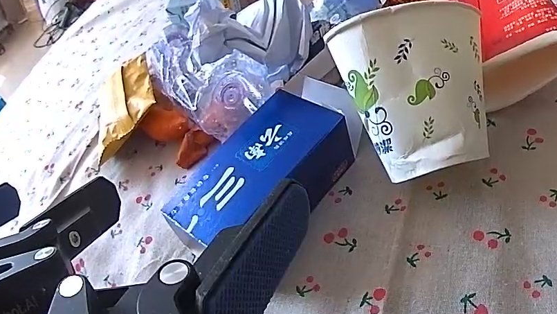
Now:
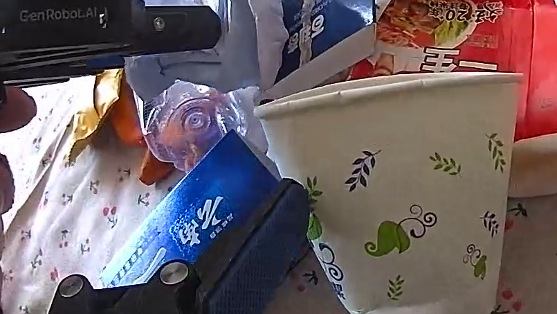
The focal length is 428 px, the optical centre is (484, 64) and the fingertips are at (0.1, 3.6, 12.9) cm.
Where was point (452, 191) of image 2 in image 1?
[455, 62]
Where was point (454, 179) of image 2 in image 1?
[455, 55]
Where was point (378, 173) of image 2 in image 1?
[413, 52]
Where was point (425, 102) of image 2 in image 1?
[434, 13]
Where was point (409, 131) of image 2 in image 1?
[427, 29]
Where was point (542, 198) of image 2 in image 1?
[503, 112]
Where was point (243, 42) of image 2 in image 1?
[287, 32]
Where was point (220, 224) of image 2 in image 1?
[282, 139]
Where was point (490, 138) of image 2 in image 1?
[470, 39]
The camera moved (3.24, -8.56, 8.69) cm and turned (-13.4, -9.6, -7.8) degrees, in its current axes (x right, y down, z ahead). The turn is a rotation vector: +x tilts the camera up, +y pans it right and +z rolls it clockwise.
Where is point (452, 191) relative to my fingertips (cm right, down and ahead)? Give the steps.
Same point in image 1: (455, 62)
Lens distortion: small
Without the rotation = (455, 62) rotated by (13.4, 9.6, 7.8) degrees = (535, -39)
Shift in y = -39 - 191 = -230 px
Pixels from centre = -39 - 64 = -103 px
Depth = (focal length × move down - pixels from centre × move ahead) / shift = (428 × (-8.56) - (-103) × 8.69) / (-230) = (-3663.68 - (-895.07)) / (-230) = -2768.61 / (-230) = 12.0 cm
Right of the camera = (x - centre x) × depth / focal length = (452 - 484) × 12.0 / 428 = -0.9 cm
Down from the camera = (y - centre y) × depth / focal length = (191 - 64) × 12.0 / 428 = 3.6 cm
Offset = (right, down, depth) - fingertips = (-0.9, 3.6, 12.0) - (0.1, 3.6, 12.9) = (-1.0, 0.0, -0.9) cm
Between the fingers? yes
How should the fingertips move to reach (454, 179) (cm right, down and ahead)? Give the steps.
Same point in image 1: (455, 55)
Lens distortion: small
Without the rotation = (455, 55) rotated by (13.4, 9.6, 7.8) degrees = (536, -47)
Shift in y = -47 - 179 = -226 px
Pixels from centre = -47 - 64 = -111 px
Depth = (focal length × move down - pixels from centre × move ahead) / shift = (428 × (-8.56) - (-111) × 8.69) / (-226) = (-3663.68 - (-964.59)) / (-226) = -2699.09 / (-226) = 11.9 cm
Right of the camera = (x - centre x) × depth / focal length = (454 - 484) × 11.9 / 428 = -0.8 cm
Down from the camera = (y - centre y) × depth / focal length = (179 - 64) × 11.9 / 428 = 3.2 cm
Offset = (right, down, depth) - fingertips = (-0.8, 3.2, 11.9) - (0.1, 3.6, 12.9) = (-0.9, -0.4, -1.0) cm
Between the fingers? yes
